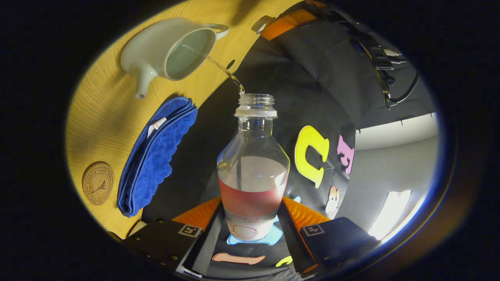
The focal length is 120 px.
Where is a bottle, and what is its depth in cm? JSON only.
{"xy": [252, 159], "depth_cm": 8.0}
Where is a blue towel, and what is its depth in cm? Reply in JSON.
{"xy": [146, 169], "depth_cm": 17.2}
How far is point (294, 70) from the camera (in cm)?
48.6
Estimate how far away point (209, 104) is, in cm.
44.8
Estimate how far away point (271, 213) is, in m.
0.094
